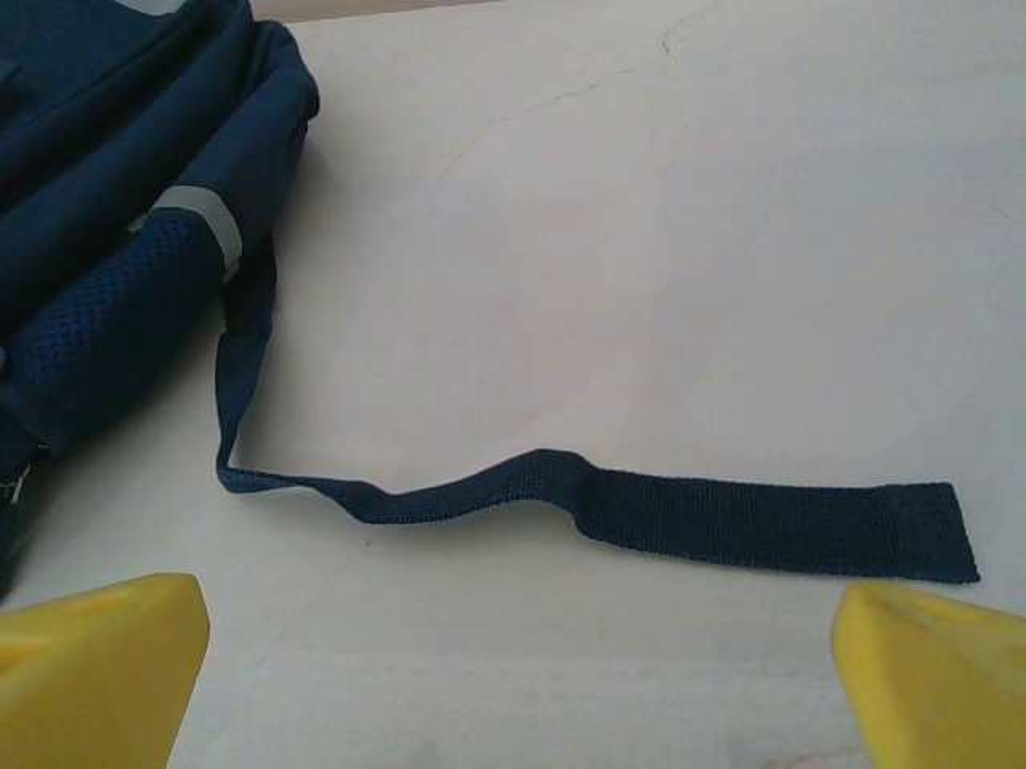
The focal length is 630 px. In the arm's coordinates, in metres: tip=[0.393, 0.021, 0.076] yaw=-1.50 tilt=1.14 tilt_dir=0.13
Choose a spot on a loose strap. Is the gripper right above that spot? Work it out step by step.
Loose strap: at (642, 513)
Going straight down, the gripper lands at: (551, 704)
Gap right in the image ~ 0.025 m
Gap up in the image ~ 0.045 m
Image right, in the arm's axes = (cos(yaw), sin(yaw)) = (cos(-1.50), sin(-1.50)) = (0.071, -0.997)
Image up, in the arm's axes = (-sin(yaw), cos(yaw)) = (0.997, 0.071)
Move = gap right * image right + gap up * image up = 0.025 * (0.071, -0.997) + 0.045 * (0.997, 0.071) = (0.047, -0.022) m
New position = tip + move = (0.393, 0.021) + (0.047, -0.022) = (0.440, -0.001) m
Distance to move = sqrt(0.047**2 + (-0.022)**2) = 0.052 m
Lined up (within 0.02 m)? 0.052 >= 0.02, so no
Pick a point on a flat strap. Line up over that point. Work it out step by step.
Flat strap: at (770, 523)
Going straight down, the gripper lands at: (551, 704)
Gap right in the image ~ 0.058 m
Gap up in the image ~ 0.041 m
Image right, in the arm's axes = (cos(yaw), sin(yaw)) = (cos(-1.50), sin(-1.50)) = (0.071, -0.997)
Image up, in the arm's axes = (-sin(yaw), cos(yaw)) = (0.997, 0.071)
Move = gap right * image right + gap up * image up = 0.058 * (0.071, -0.997) + 0.041 * (0.997, 0.071) = (0.045, -0.055) m
New position = tip + move = (0.393, 0.021) + (0.045, -0.055) = (0.438, -0.034) m
Distance to move = sqrt(0.045**2 + (-0.055)**2) = 0.071 m
Lined up to begin with (within 0.02 m)? 0.071 >= 0.02, so no
